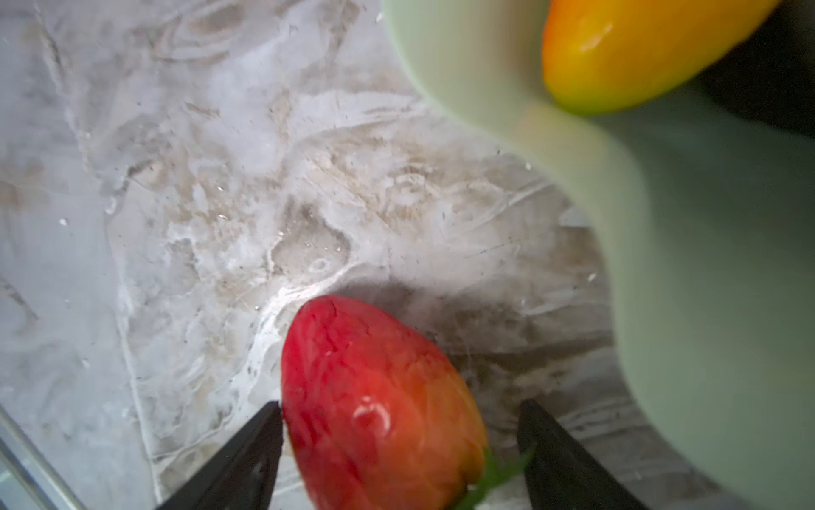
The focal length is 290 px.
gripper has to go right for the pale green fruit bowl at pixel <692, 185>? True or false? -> true
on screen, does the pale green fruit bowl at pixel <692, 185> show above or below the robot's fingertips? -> above
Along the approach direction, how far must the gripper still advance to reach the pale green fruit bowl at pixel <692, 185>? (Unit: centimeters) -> 1.7 centimeters
